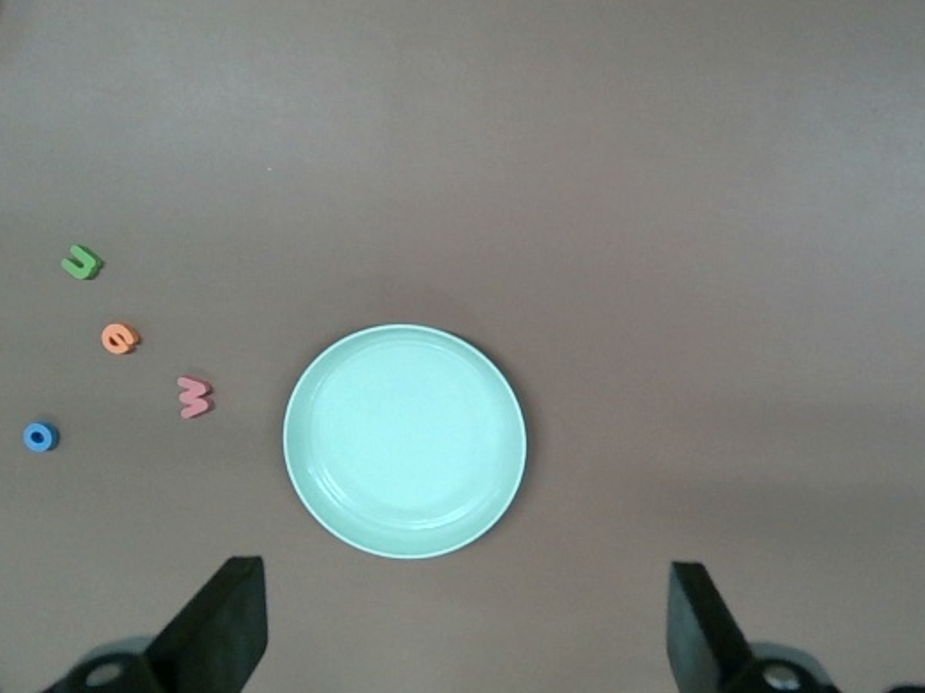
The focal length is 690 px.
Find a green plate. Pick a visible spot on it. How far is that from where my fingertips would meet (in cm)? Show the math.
Where the fingertips would meet: at (473, 576), depth ≈ 16.4 cm
Green plate: at (406, 442), depth ≈ 58.0 cm
Ahead = object depth − fingertip depth = 58.0 − 16.4 = 41.6 cm
Right of the fingertips ≈ -8.4 cm
Down from the fingertips ≈ 3.8 cm
Total distance = √(ahead² + right² + down²) = √(41.6² + (-8.4)² + 3.8²) = 42.6 cm
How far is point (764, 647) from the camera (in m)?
0.597
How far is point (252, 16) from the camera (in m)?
0.535
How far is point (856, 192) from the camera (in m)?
0.538
